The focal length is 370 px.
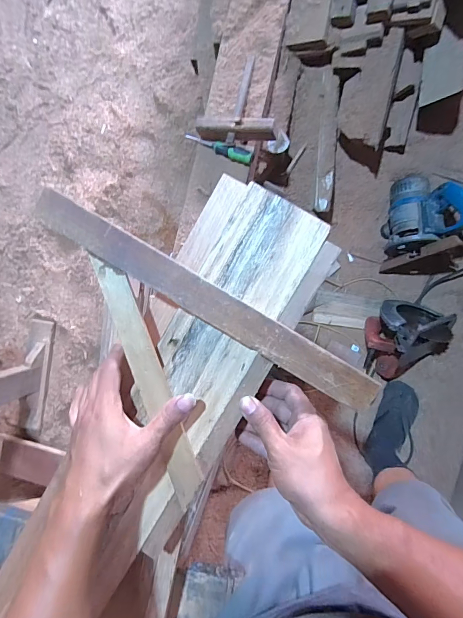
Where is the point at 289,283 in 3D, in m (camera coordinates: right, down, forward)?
(0.062, -0.027, 0.388)

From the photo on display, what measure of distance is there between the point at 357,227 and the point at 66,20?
118.7 cm

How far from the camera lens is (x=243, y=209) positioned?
40.3 centimetres

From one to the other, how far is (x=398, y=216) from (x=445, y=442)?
0.685 meters

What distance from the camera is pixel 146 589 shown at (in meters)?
0.459

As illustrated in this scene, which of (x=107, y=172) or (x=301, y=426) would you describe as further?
(x=107, y=172)

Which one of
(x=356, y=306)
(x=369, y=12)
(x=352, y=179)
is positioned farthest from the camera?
(x=356, y=306)

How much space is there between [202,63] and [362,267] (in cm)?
75.3

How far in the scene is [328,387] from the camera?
37.2 cm

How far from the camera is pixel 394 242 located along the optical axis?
40.33 inches

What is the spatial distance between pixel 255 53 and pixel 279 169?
0.947ft

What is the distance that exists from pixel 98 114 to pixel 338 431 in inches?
51.81

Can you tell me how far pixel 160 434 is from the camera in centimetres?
36.3

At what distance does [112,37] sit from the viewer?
1216mm

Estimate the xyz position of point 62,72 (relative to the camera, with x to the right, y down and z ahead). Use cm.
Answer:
(-57.3, -80.2, 124.2)

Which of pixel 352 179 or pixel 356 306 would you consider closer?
pixel 352 179

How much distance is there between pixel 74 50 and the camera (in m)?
1.236

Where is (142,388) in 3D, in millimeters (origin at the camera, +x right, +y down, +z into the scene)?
(-98, 88, 405)

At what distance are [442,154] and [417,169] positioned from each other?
7.3cm

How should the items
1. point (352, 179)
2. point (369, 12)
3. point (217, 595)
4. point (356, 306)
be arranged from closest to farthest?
1. point (217, 595)
2. point (369, 12)
3. point (352, 179)
4. point (356, 306)

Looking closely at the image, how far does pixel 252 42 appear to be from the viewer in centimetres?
87.7

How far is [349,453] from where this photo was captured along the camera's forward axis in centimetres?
117.6

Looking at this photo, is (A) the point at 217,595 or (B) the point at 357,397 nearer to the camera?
(B) the point at 357,397
